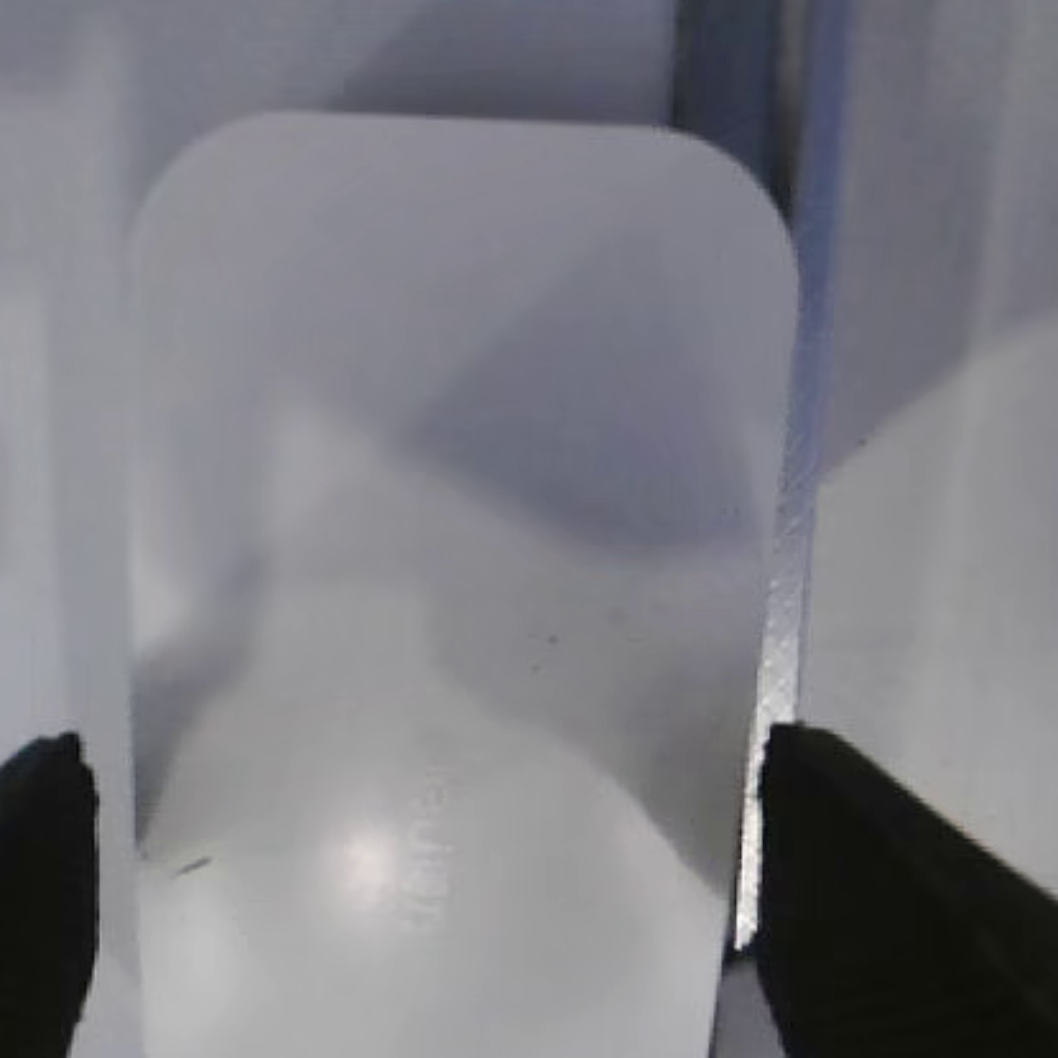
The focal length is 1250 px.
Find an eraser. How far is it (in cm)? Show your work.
Location: (452, 493)
Endpoints: (132, 659), (754, 664)
Size in the image = sqrt((754 - 132)^2 + (664 - 659)^2) = 622 px
Physical size ≈ 6.5 cm
Depth = focal length * physical size / size in the image = 1250 * 6.5 / 622 = 13.1 cm
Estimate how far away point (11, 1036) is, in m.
0.10
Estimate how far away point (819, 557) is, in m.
0.16
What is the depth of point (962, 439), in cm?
15.4
